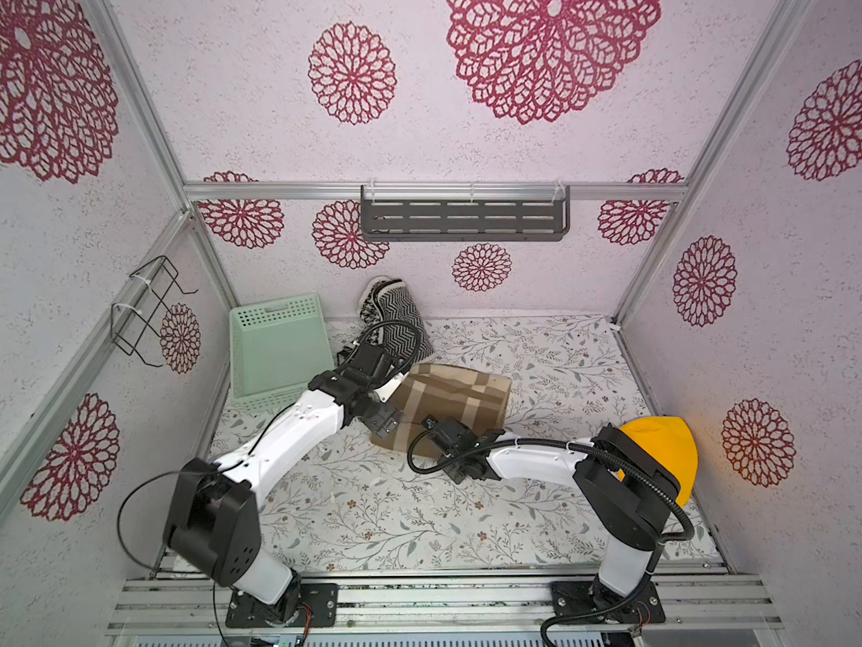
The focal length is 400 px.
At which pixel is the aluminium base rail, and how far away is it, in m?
(146, 608), 0.768 m
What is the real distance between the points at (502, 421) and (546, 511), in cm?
23.2
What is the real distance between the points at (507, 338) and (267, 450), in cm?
86.4
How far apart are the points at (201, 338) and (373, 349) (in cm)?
63.9
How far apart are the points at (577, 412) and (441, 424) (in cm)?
48.5
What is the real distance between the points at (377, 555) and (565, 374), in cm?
67.8
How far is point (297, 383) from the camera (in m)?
1.004
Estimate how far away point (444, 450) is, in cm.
75.6
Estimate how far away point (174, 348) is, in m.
0.947
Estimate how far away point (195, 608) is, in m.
0.766
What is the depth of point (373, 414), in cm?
74.1
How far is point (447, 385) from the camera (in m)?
1.065
